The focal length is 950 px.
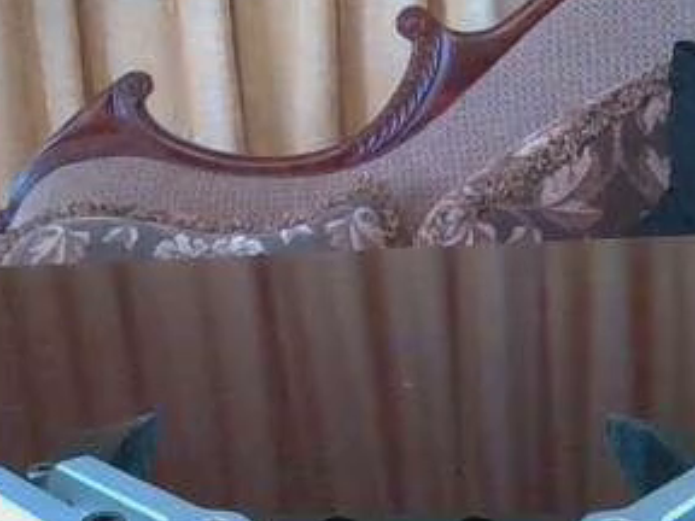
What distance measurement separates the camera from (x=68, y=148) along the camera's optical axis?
1865mm

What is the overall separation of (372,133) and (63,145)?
0.618m

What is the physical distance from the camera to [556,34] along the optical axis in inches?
66.34

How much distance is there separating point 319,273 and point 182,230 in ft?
3.655

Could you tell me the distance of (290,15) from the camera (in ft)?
7.520

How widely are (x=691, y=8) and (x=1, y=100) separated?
67.28 inches

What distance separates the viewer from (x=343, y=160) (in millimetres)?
1803

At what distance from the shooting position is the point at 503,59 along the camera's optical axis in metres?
1.728

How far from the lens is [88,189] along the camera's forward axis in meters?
1.801

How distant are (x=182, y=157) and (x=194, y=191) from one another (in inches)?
3.69

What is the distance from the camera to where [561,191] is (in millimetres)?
1490

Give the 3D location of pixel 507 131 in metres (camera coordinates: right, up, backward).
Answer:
(0.287, 0.233, -1.684)

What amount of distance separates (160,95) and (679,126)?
4.859ft

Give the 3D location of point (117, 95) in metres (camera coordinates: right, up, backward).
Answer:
(-0.452, 0.326, -1.834)

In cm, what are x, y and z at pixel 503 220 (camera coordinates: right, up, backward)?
(24.6, 6.5, -149.7)

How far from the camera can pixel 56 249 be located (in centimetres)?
159.8

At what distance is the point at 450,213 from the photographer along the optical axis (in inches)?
60.20
